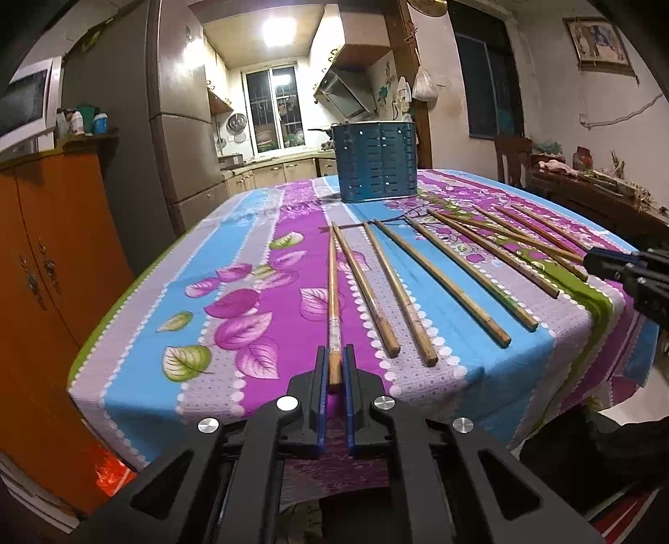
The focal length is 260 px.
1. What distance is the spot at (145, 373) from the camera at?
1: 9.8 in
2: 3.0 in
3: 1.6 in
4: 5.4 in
4
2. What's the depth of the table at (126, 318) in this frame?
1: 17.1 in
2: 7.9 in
2
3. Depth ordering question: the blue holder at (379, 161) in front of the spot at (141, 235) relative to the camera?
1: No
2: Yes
2
